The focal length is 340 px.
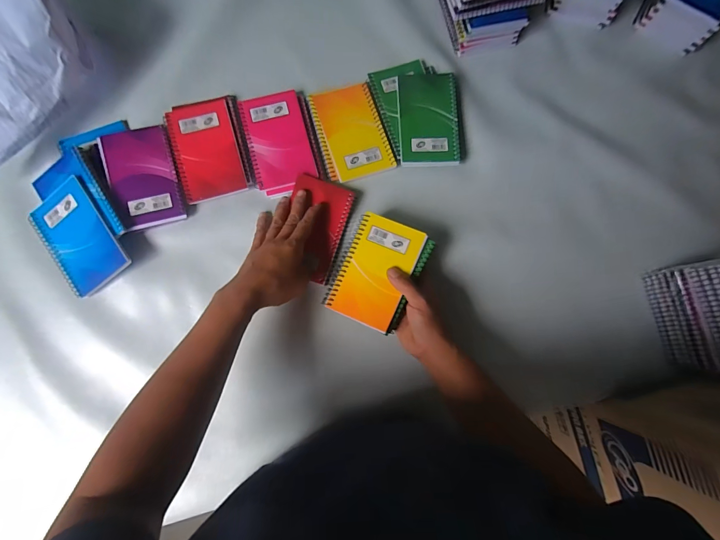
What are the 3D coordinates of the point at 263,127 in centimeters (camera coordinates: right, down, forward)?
(-13.2, -19.6, 47.0)

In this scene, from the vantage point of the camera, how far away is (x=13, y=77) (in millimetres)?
383

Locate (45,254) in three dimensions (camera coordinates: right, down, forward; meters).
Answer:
(-0.396, -0.019, 0.431)

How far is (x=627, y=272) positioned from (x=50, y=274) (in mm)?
765

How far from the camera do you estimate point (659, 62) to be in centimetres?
53.9

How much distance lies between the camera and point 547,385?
0.473m

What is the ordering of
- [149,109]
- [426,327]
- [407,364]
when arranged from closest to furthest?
[426,327]
[407,364]
[149,109]

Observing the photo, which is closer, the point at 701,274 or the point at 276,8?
the point at 701,274

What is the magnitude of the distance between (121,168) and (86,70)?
11.8 cm

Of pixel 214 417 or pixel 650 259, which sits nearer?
pixel 214 417

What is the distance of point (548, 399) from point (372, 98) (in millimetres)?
483

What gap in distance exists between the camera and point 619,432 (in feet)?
1.429

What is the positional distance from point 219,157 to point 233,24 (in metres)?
0.200

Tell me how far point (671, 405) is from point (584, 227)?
9.33 inches

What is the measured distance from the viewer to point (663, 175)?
1.617 ft

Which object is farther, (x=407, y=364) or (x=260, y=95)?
(x=260, y=95)

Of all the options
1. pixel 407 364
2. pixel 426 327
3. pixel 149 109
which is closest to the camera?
pixel 426 327

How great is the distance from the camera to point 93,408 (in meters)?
0.423

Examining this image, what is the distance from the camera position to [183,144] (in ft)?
1.505

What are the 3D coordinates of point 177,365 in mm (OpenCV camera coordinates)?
(-171, 89, 320)

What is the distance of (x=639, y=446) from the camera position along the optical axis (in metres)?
0.406

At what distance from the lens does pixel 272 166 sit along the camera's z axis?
0.464 metres

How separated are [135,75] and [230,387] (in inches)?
17.25
